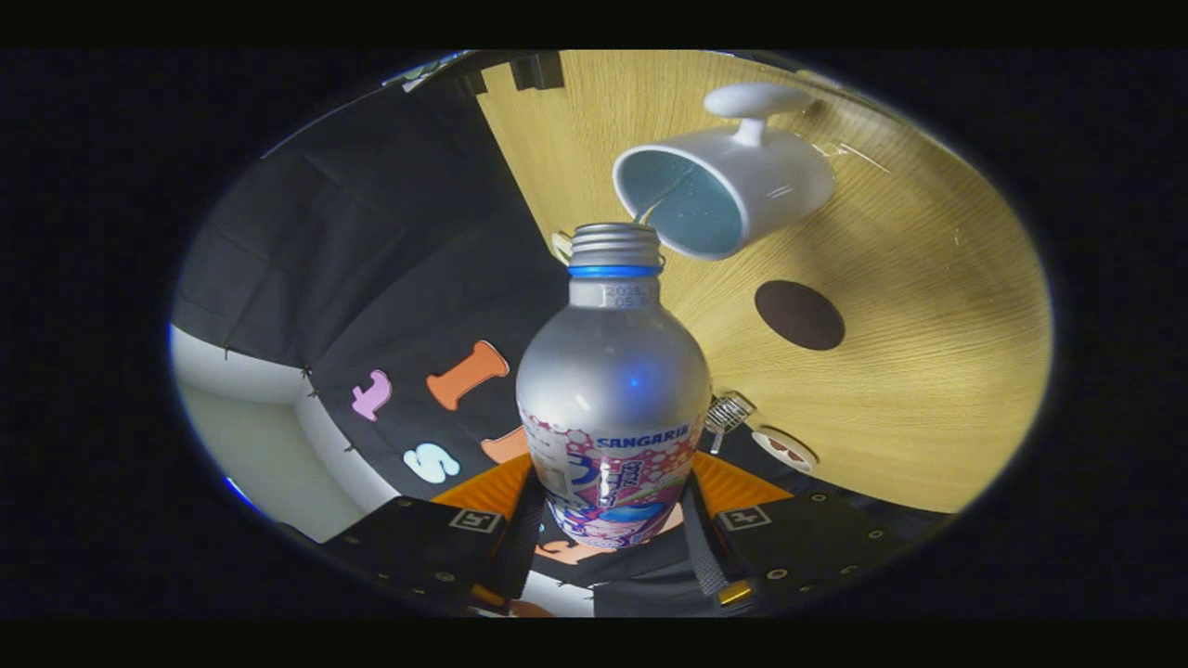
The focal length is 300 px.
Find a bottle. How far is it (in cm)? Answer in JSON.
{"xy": [613, 378], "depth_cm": 7.2}
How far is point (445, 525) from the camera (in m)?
0.063
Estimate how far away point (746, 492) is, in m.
0.087
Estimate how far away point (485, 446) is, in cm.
75.1
